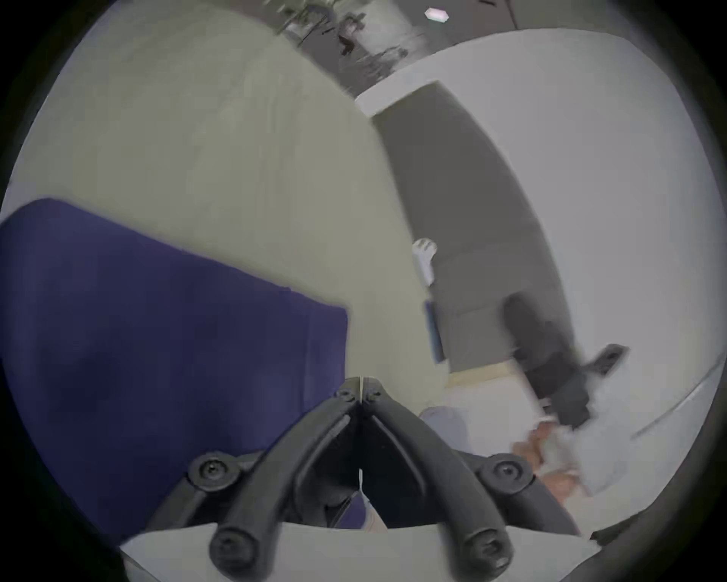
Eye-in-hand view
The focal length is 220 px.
Relative to the camera, the spot at pixel (372,114) sits at a depth of 80 centimetres.
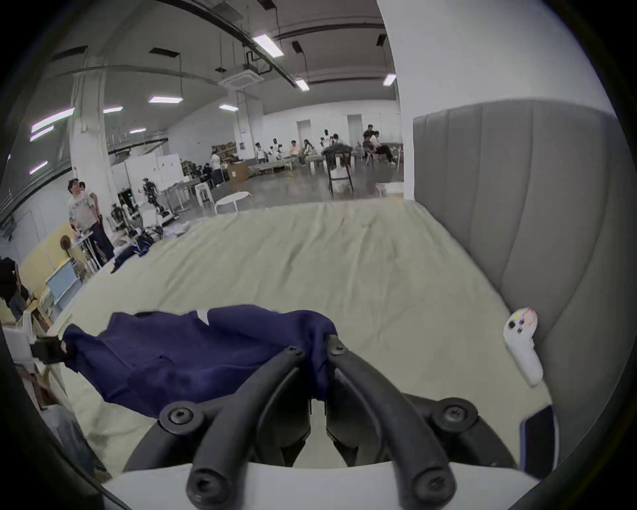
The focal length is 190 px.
Relative to the camera, the spot at pixel (228,246) sits at a depth of 61 centimetres.
